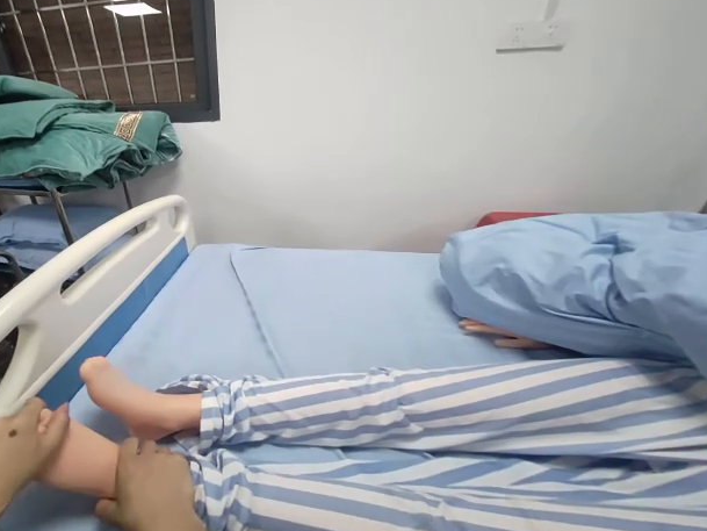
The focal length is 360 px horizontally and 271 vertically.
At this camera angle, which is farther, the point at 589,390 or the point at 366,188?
the point at 366,188

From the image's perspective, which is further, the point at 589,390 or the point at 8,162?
the point at 8,162

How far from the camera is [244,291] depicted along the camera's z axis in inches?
33.37

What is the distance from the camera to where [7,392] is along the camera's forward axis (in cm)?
37.0

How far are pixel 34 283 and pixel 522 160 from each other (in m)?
1.465

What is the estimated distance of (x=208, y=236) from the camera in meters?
1.393

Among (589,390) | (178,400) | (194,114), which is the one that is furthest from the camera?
(194,114)

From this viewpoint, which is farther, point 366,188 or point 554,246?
point 366,188

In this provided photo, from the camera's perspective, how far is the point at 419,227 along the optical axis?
1.381m

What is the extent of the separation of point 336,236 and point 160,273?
0.713 metres

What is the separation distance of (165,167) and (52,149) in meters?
0.529

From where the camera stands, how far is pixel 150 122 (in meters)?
1.016

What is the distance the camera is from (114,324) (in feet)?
1.985

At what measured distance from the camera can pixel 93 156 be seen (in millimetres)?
832

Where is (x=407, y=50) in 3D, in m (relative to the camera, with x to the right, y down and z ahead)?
(0.171, -0.885, 1.165)

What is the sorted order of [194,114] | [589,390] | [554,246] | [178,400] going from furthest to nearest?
[194,114] → [554,246] → [589,390] → [178,400]

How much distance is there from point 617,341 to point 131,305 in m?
0.803

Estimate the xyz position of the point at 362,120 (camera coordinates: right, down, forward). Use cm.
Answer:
(3.5, -62.5, 121.0)

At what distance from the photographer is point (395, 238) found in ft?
4.553

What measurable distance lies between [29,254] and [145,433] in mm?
1360

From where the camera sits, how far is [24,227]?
1.114 m

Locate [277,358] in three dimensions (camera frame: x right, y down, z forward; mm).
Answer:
(-136, 223, 678)

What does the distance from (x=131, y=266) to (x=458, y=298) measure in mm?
672
